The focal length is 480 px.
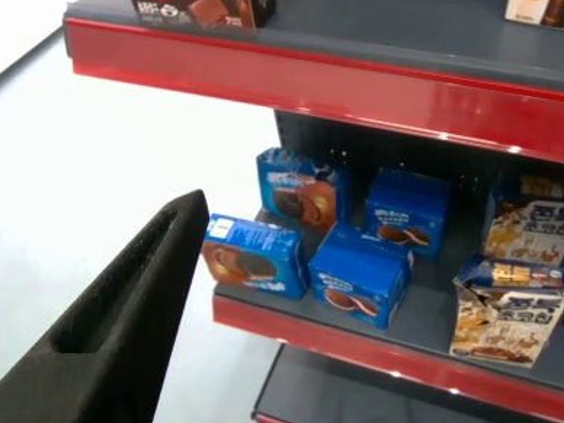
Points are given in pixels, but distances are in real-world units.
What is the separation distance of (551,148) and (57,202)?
1751mm

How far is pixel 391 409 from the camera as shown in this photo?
922 millimetres

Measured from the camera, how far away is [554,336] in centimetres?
56.0

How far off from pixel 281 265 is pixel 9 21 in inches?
94.33

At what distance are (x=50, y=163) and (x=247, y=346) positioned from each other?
1.121 meters

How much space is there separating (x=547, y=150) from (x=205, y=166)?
1.539 metres

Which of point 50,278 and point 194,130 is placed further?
point 194,130

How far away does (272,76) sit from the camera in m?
0.327

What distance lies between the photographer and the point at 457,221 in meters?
0.687

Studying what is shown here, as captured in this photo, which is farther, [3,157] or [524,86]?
[3,157]

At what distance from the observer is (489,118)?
10.86 inches

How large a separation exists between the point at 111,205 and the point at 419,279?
1.311 m

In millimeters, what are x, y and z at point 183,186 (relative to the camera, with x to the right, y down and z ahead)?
(-325, -83, 1696)

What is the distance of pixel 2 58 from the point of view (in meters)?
2.386

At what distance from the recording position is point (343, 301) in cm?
60.9

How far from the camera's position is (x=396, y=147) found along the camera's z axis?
0.713 metres

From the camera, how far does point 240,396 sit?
117.0 cm

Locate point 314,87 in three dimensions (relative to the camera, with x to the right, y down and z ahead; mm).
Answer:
(23, -81, 317)

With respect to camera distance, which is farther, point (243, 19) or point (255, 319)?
point (255, 319)

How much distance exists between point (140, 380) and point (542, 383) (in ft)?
1.904

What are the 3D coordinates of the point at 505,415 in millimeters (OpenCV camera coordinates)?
(441, 405, 864)

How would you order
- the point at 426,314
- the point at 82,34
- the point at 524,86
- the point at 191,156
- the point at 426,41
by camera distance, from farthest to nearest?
the point at 191,156
the point at 426,314
the point at 82,34
the point at 426,41
the point at 524,86

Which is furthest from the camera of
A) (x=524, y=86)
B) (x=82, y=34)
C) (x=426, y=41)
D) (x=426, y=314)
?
(x=426, y=314)
